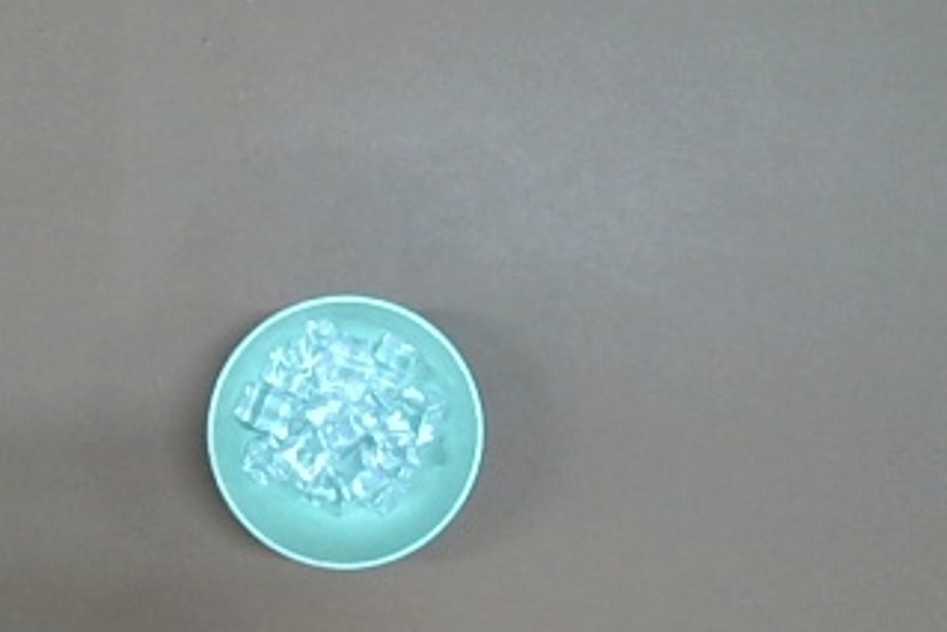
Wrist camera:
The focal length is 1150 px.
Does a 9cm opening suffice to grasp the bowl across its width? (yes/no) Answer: No
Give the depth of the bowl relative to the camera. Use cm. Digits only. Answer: 58.9
